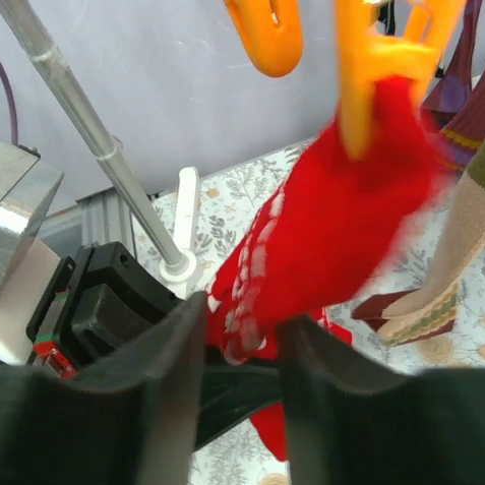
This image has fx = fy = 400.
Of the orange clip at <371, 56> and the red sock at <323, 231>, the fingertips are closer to the red sock.
